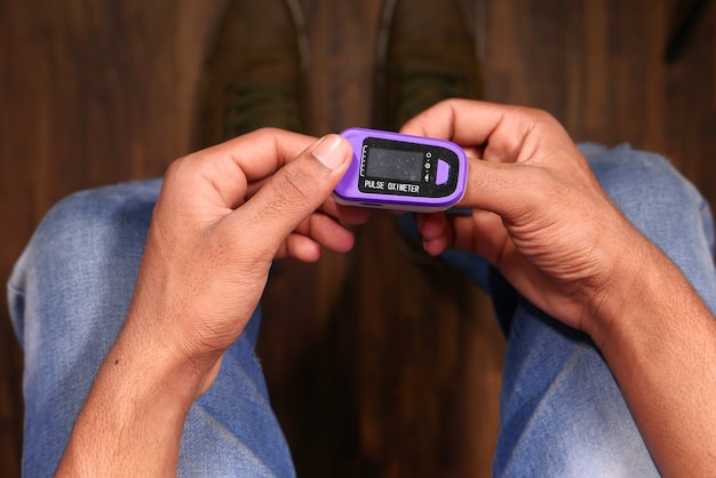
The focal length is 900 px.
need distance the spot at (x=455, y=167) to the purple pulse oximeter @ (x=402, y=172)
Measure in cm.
2.5 cm
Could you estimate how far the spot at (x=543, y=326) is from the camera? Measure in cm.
51.6 cm
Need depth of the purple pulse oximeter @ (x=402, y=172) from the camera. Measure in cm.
41.7 cm
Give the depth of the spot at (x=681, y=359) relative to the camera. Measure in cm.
45.1 cm
